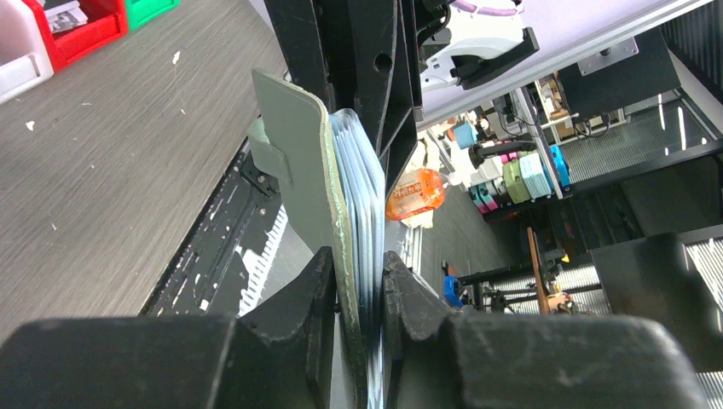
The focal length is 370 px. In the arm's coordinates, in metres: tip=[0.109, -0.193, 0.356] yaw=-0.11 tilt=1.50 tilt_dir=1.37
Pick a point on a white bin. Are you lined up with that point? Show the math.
White bin: pixel (26, 68)
Where the gripper would land if lowered vertically: (46, 356)
Gap right in the image ≈ -0.125 m
Gap up in the image ≈ 0.229 m
Image right, in the arm's axes = (cos(yaw), sin(yaw)) = (cos(-0.11), sin(-0.11)) = (0.994, -0.110)
Image up, in the arm's axes = (-sin(yaw), cos(yaw)) = (0.110, 0.994)
Move = gap right × image right + gap up × image up = -0.125 × (0.994, -0.110) + 0.229 × (0.110, 0.994) = (-0.099, 0.241) m
New position = tip + move = (0.109, -0.193) + (-0.099, 0.241) = (0.010, 0.048) m
Distance to move = √((-0.099)² + 0.241²) = 0.261 m
Lined up (within 0.02 m)? 0.261 ≥ 0.02, so no
